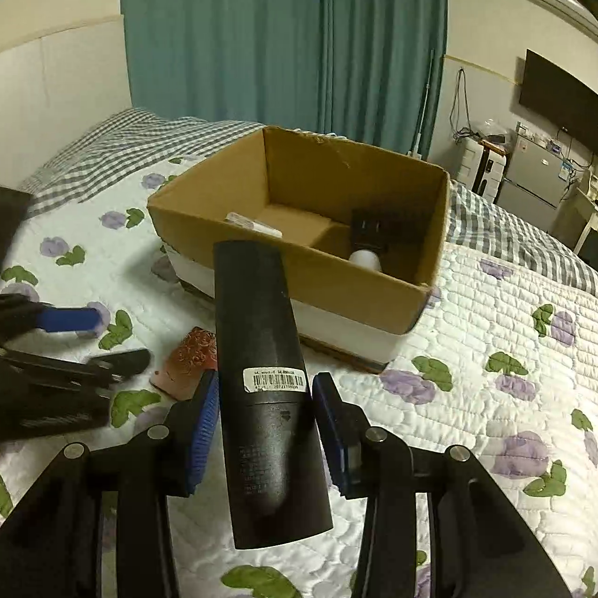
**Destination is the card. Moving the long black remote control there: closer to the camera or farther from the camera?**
farther

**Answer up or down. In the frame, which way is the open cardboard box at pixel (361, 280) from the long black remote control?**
up

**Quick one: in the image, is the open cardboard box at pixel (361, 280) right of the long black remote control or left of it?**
right

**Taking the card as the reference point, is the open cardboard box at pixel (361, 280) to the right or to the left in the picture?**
right

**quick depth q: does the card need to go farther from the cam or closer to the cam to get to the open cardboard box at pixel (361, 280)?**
closer

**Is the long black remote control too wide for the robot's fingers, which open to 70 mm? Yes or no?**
No

